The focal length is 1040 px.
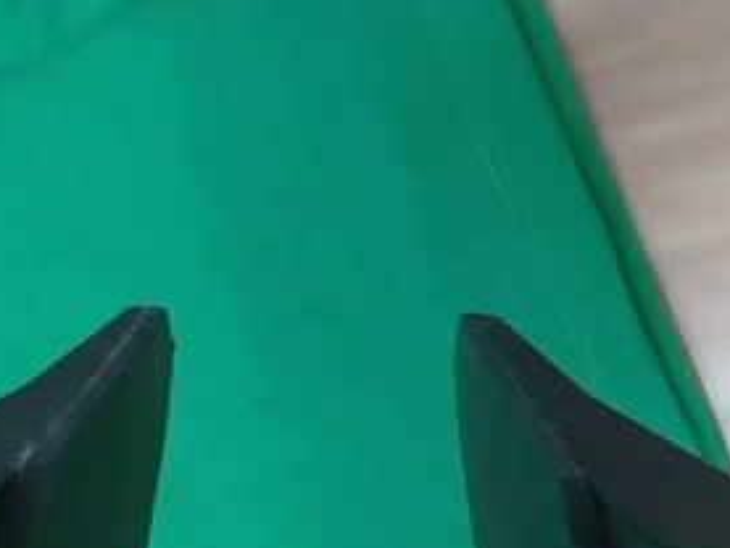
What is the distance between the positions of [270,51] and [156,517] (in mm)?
135

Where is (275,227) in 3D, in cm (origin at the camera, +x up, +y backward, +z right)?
(1.1, -23.8, -2.1)

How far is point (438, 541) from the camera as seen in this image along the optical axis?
0.24 m

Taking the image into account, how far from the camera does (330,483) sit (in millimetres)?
254

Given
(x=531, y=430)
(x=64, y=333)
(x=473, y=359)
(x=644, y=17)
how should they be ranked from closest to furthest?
(x=531, y=430) → (x=473, y=359) → (x=644, y=17) → (x=64, y=333)

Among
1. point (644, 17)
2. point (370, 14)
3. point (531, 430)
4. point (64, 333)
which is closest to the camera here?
point (531, 430)

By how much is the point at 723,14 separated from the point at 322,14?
0.263ft

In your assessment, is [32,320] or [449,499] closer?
[449,499]

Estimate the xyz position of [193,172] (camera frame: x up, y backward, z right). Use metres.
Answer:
(0.024, -0.243, -0.041)

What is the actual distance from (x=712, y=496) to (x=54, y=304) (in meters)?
0.23

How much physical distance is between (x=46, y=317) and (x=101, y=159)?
0.05m

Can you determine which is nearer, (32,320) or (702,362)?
(702,362)

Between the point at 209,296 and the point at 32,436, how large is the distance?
0.16 m

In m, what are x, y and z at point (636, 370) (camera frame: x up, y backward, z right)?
(-0.019, -0.209, 0.054)

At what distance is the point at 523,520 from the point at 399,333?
0.13 meters

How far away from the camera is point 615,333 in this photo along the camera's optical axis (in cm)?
20.9

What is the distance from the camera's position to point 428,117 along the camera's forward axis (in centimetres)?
21.2

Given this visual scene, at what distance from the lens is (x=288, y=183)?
233 millimetres

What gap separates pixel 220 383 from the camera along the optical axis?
0.853ft

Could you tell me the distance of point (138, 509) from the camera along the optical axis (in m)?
0.12

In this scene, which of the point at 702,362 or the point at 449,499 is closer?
the point at 702,362

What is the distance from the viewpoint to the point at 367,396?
24.1cm

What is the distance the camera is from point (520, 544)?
101 millimetres
